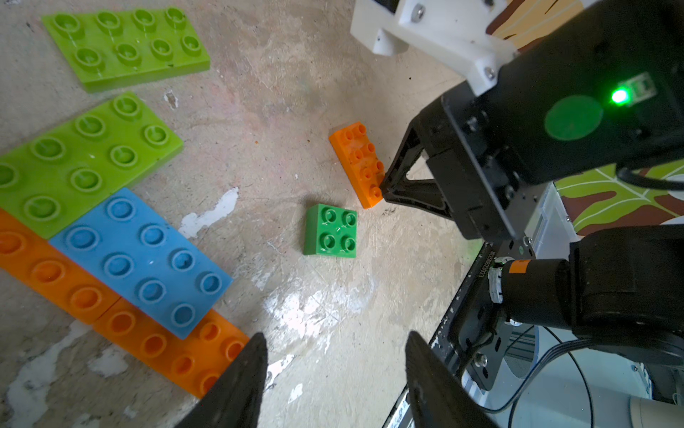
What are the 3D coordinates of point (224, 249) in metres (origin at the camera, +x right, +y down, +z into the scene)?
(-0.068, 0.022, 0.143)

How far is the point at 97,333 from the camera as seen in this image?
0.363 ft

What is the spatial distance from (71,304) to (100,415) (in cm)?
5.0

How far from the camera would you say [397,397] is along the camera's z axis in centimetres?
19.0

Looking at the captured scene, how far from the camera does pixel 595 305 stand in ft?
0.623

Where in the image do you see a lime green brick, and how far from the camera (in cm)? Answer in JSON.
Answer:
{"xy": [81, 159], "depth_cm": 10.4}

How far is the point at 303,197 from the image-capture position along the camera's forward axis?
0.577ft

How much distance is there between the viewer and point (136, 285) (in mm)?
106

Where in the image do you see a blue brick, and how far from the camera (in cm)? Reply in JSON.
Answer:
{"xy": [141, 258], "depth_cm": 10.8}

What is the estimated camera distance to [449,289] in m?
0.245

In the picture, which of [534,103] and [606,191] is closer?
[534,103]

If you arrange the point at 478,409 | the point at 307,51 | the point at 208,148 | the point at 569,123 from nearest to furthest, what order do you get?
the point at 478,409 < the point at 569,123 < the point at 208,148 < the point at 307,51

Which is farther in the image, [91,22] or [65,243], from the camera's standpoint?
[91,22]

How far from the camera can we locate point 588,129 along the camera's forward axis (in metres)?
0.086

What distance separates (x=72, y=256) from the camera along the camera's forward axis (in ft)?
0.318

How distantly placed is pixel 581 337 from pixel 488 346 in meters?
0.073

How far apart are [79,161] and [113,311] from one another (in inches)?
2.48

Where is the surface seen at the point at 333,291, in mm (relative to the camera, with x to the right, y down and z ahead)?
(-3, 55, 176)

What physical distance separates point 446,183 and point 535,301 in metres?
0.213
